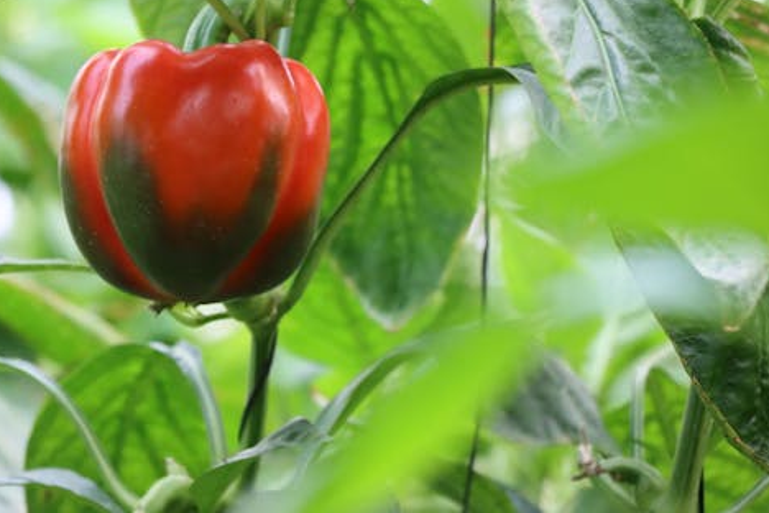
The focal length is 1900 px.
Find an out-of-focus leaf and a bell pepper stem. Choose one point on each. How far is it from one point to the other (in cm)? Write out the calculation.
Out-of-focus leaf: at (363, 124), depth ≈ 67.9 cm
Bell pepper stem: at (257, 392), depth ≈ 58.4 cm
Difference across the image ≈ 9.3 cm
Depth difference = 67.9 − 58.4 = 9.5 cm
Distance = √(difference across the image² + depth difference²) = √(9.3² + 9.5²) = 13.3 cm
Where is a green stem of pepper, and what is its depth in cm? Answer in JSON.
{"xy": [380, 163], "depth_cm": 56.5}
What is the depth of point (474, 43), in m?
0.84
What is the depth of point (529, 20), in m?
0.45
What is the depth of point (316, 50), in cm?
67.1
